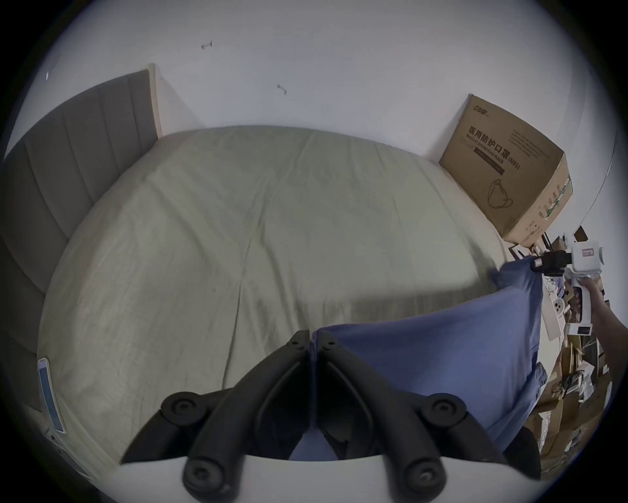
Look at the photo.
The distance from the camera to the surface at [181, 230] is 26.7cm.
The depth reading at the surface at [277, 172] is 41.6cm.
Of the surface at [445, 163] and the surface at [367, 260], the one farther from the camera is the surface at [445, 163].
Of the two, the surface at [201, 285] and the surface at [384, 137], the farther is the surface at [384, 137].
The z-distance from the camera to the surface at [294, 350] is 8.5cm.
